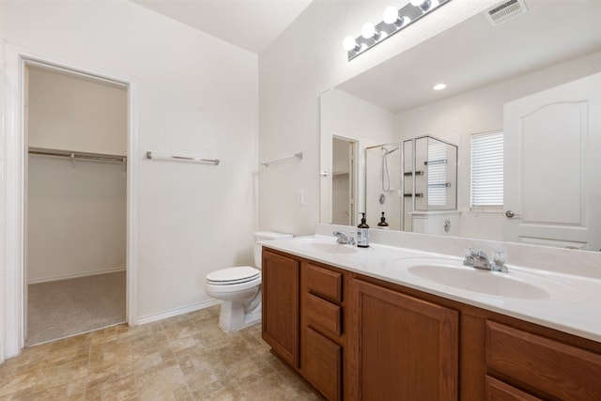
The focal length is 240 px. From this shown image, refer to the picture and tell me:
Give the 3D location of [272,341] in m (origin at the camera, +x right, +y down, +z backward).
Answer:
(-0.18, 0.91, -1.57)

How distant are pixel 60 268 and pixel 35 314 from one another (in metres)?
1.20

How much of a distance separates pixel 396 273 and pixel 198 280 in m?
2.10

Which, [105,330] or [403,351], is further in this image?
[105,330]

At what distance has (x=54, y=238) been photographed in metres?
3.16

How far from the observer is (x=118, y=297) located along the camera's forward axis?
264 centimetres

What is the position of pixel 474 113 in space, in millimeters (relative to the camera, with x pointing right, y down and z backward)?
(845, -424, -1184)

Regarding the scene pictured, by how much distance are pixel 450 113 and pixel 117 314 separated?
3.05 metres

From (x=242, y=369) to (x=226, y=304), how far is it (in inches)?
23.1

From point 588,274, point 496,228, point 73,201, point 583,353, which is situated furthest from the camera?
point 73,201

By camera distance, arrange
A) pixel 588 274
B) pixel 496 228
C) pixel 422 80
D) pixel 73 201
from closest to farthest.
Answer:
pixel 588 274
pixel 496 228
pixel 422 80
pixel 73 201

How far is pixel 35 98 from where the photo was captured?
114 inches

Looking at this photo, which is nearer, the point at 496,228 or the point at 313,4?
the point at 496,228

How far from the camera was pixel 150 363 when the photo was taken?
5.24ft

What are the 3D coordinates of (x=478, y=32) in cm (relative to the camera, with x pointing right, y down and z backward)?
(84, -80, -116)

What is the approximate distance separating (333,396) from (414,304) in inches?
27.0

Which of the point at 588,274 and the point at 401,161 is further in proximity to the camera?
the point at 401,161

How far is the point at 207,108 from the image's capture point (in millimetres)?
2488

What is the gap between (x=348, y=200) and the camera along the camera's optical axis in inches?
72.8

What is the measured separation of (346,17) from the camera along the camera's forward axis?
5.85ft

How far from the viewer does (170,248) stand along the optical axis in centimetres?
229

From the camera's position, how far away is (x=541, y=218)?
101cm

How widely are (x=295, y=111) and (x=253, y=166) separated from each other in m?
0.85
